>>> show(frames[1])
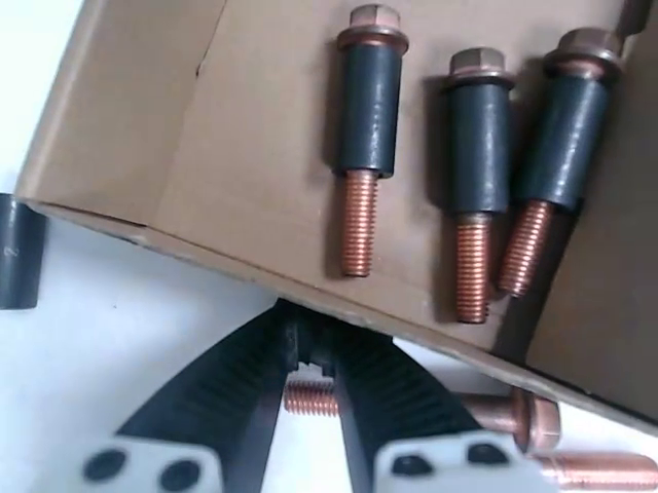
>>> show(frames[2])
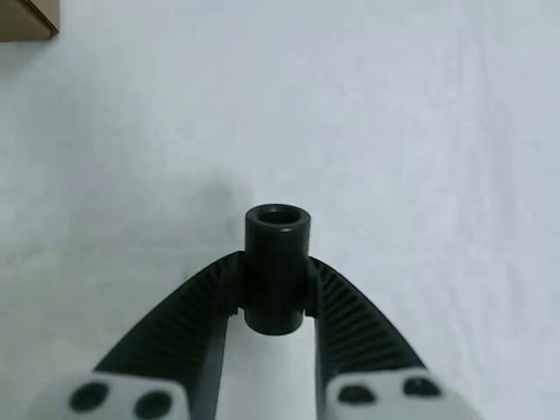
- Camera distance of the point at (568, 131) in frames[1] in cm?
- 11.9 cm
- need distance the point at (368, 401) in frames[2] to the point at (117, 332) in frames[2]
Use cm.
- 10.9 cm
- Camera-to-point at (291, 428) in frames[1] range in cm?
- 12.8 cm
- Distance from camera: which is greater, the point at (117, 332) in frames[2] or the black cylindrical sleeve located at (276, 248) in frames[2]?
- The point at (117, 332) in frames[2]
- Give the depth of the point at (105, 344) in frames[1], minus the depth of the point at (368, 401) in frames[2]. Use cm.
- 5.9 cm
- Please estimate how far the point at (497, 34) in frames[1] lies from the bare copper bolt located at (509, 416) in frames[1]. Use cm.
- 10.7 cm
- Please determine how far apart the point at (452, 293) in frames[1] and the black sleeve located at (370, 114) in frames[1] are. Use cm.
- 5.4 cm
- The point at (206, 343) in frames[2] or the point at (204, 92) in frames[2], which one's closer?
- The point at (206, 343) in frames[2]
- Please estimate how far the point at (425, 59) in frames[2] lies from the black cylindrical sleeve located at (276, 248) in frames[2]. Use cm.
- 10.1 cm
